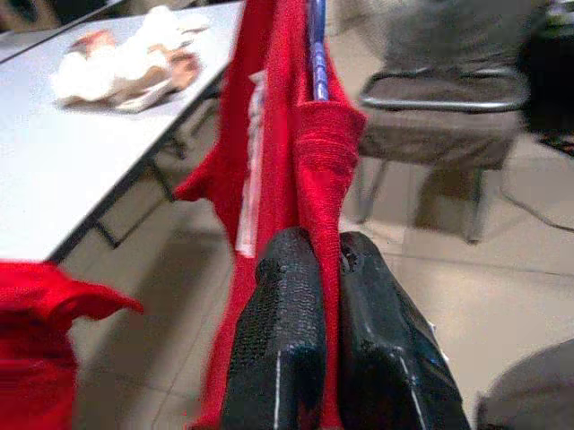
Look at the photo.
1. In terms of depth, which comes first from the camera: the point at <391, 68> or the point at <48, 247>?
Looking at the point at <391, 68> and the point at <48, 247>, the camera sits closer to the point at <48, 247>.
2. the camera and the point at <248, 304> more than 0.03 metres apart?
Yes
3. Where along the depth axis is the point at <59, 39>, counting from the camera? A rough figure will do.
The point at <59, 39> lies at roughly 0.98 metres from the camera.
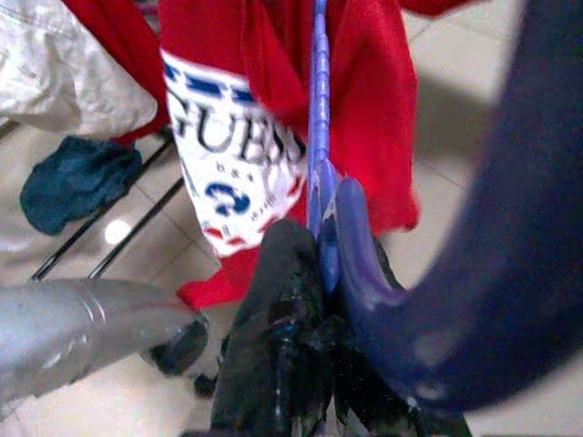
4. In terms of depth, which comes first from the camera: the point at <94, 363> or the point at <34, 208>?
Looking at the point at <94, 363> and the point at <34, 208>, the camera sits closer to the point at <94, 363>.
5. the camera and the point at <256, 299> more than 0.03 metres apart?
Yes
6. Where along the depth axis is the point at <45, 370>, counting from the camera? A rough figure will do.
The point at <45, 370> lies at roughly 0.31 metres from the camera.
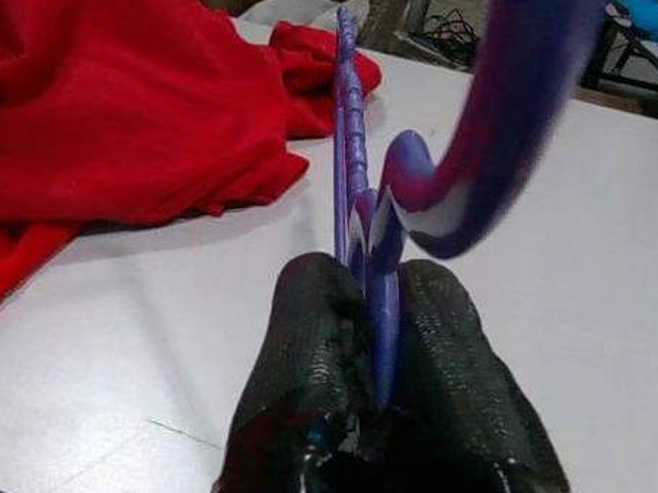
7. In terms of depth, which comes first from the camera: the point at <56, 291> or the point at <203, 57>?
Looking at the point at <56, 291> and the point at <203, 57>, the camera sits closer to the point at <56, 291>.
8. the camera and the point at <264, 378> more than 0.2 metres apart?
No
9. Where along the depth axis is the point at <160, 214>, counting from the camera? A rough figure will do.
The point at <160, 214> lies at roughly 0.30 metres from the camera.
